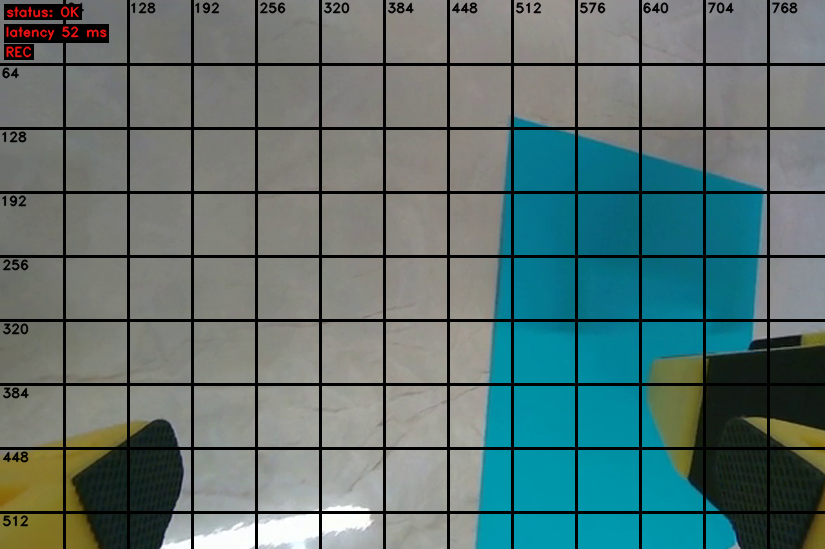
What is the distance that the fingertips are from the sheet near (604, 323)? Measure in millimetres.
Around 141 millimetres
